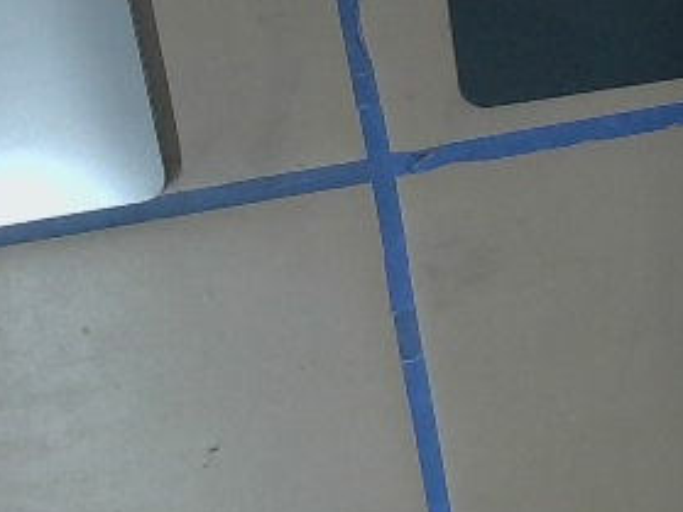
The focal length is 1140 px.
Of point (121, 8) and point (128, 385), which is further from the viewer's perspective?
point (128, 385)

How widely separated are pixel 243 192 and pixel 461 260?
0.10 m

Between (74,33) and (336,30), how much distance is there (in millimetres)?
106

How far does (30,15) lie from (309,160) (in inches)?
4.98

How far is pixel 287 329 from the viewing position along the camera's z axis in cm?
49.4

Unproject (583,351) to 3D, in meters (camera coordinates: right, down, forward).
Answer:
(0.105, 0.042, 0.492)

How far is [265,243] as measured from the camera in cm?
48.8

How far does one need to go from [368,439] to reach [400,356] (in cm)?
4.1

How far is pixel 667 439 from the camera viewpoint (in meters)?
0.50

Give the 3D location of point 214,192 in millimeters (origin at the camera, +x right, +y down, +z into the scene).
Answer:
(-54, -27, 484)

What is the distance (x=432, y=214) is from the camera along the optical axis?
0.48m

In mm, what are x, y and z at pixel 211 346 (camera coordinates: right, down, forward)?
(-56, 39, 497)

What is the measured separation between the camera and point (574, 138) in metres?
0.47

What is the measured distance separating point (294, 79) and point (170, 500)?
7.68 inches

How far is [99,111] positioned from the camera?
0.47 m

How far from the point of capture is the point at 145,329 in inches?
19.55

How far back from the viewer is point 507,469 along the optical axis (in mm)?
503

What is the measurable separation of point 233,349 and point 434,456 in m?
0.10

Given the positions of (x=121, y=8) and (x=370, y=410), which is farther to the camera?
(x=370, y=410)

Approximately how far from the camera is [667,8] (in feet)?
1.51
